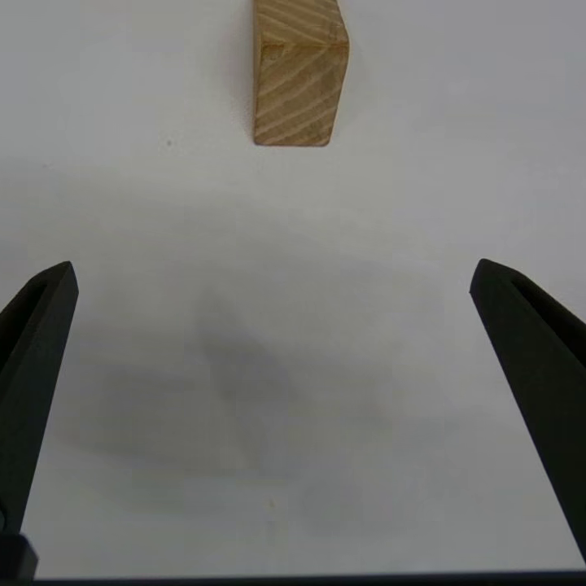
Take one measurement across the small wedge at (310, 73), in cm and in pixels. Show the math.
Actual size ≈ 2.6 cm
Endpoints: (253, 73), (345, 73)
Size in the image = 345 − 253 = 92 px
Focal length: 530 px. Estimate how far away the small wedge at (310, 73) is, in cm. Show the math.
Depth = focal length × actual size / size in the image = 530 × 2.6 / 92 = 15.0 cm
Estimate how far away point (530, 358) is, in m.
0.100
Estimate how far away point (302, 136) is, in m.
0.166
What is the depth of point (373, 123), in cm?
17.0
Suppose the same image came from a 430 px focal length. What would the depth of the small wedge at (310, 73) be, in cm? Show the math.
Depth = focal length × actual size / size in the image = 430 × 2.6 / 92 = 12.2 cm
